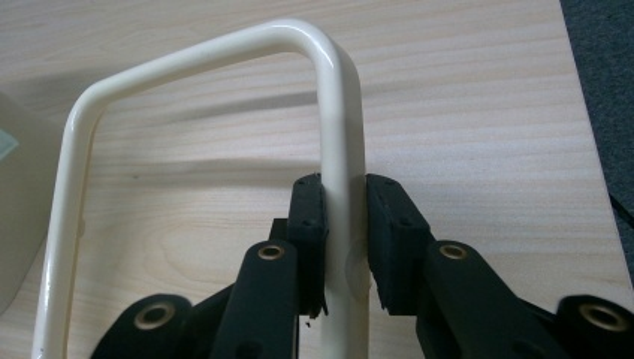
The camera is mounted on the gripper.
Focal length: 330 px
Query: I'm checking: the spot at pixel x=171, y=264 further than 40 centimetres from the camera?
Result: nope
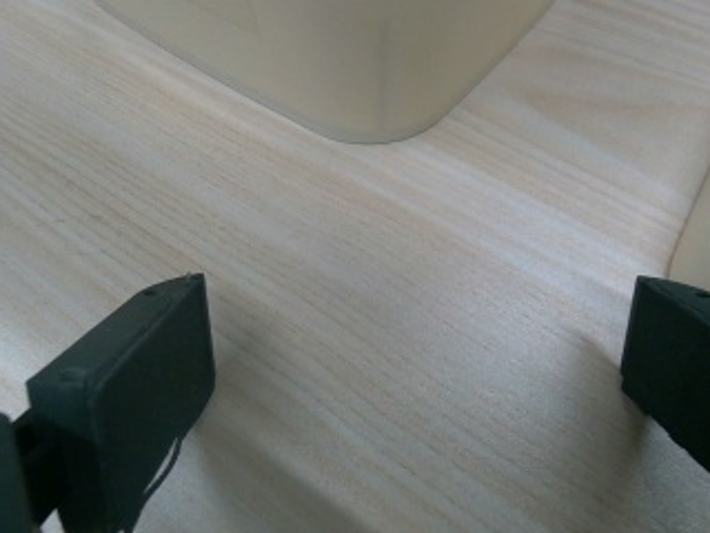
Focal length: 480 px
Query: I'm checking: the spot at pixel x=16, y=185 further than 20 centimetres from the camera?
Result: nope
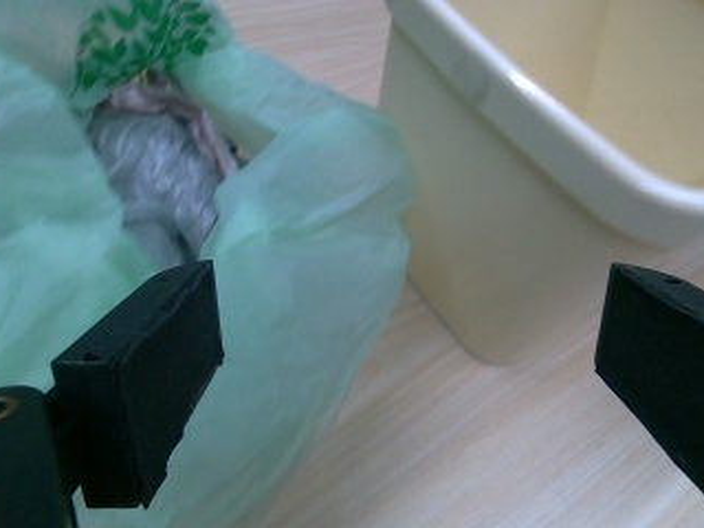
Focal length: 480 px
Query: I'm checking: the spot at pixel x=432, y=344 further than 15 centimetres from the camera?
Result: yep
